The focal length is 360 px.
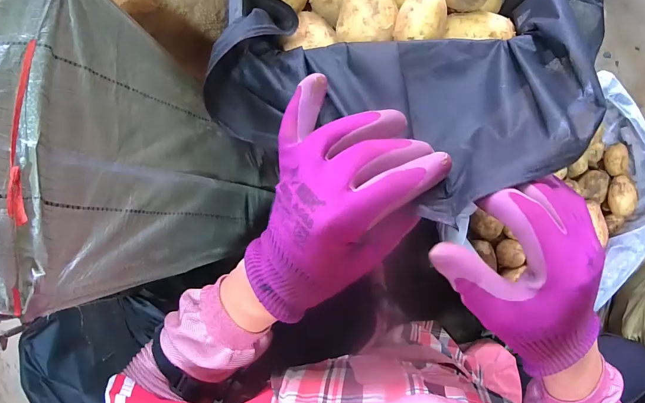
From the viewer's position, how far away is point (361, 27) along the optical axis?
0.326m

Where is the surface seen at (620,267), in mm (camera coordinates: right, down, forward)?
(553, 132, 505)

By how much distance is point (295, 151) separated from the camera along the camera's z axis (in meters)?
0.232

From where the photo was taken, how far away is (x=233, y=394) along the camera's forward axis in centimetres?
30.1

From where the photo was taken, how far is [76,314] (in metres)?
0.644

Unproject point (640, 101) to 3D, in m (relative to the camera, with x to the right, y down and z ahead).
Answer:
(0.942, -0.305, 0.746)

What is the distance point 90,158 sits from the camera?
0.935ft

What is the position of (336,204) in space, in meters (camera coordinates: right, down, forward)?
(0.008, 0.002, 0.203)

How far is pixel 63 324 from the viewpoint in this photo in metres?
0.647

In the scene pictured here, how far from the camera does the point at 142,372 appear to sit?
284 mm

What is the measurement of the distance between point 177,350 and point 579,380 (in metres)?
0.319

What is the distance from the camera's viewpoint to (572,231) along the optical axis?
169 millimetres

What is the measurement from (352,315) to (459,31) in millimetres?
389

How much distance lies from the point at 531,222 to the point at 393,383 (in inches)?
6.62

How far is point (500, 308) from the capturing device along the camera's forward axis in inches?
7.29
